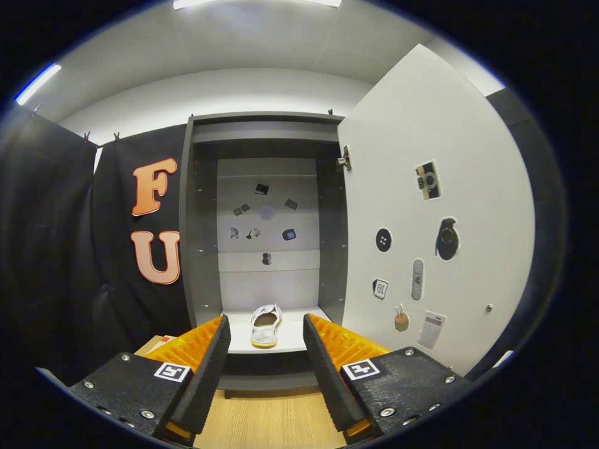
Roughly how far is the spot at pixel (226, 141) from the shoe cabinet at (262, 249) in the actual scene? ~39.9 cm.
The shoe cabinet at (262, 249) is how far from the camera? ~65.5 cm.
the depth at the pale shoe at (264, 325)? ~42.0 cm.
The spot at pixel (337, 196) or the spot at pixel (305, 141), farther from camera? The spot at pixel (337, 196).
